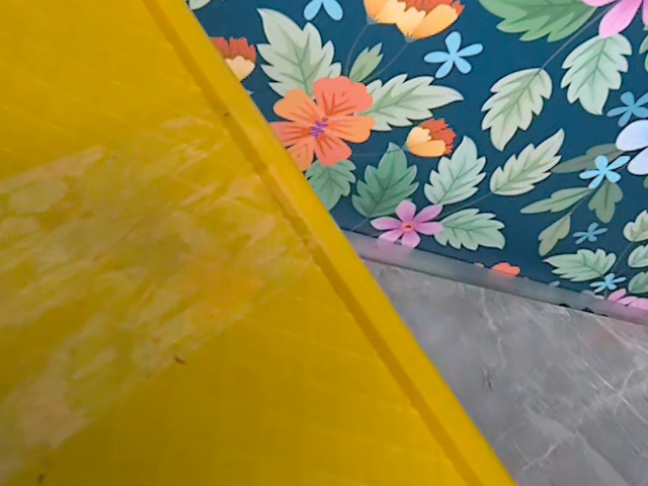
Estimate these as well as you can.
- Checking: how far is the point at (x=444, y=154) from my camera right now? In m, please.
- 0.490 m
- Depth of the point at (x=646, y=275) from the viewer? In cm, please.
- 67.7 cm
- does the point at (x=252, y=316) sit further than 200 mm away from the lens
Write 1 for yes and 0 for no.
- 0
